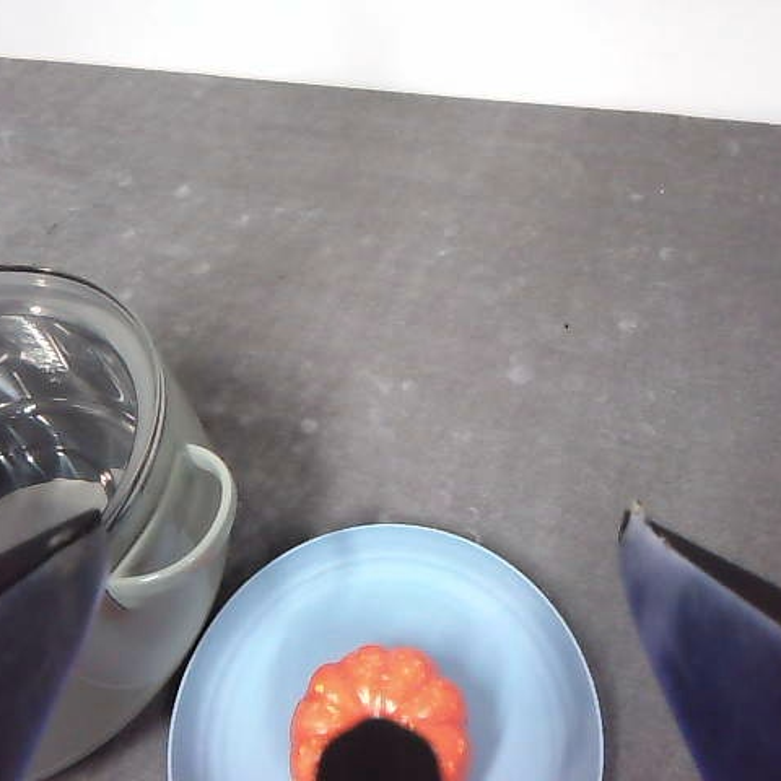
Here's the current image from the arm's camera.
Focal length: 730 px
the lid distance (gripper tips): 35.9 centimetres.
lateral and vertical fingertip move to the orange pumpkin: Right 1.4 centimetres / down 16.0 centimetres.
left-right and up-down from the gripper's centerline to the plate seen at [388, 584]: Right 1.3 centimetres / down 17.4 centimetres.
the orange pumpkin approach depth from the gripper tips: 13.3 centimetres.
